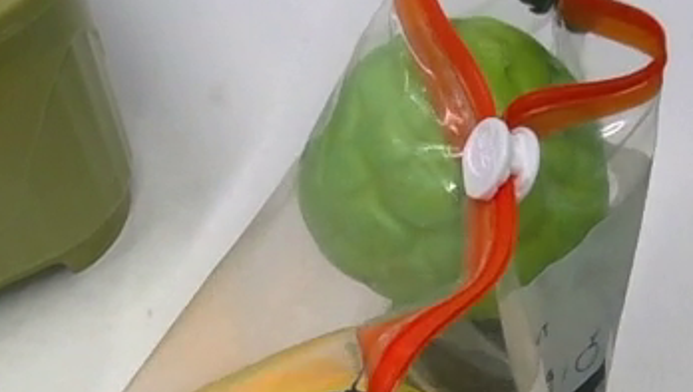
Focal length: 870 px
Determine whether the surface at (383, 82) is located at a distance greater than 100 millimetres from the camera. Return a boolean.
true
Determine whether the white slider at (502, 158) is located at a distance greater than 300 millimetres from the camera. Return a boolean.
false
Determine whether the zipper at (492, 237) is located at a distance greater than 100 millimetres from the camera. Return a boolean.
true
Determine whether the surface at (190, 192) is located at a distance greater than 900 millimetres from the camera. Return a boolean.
false
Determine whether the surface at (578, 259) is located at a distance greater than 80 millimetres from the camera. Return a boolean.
true
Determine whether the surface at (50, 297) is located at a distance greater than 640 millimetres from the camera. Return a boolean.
false
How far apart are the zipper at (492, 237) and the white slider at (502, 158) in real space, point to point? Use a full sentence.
Between the zipper at (492, 237) and the white slider at (502, 158), the distance is 16 millimetres.
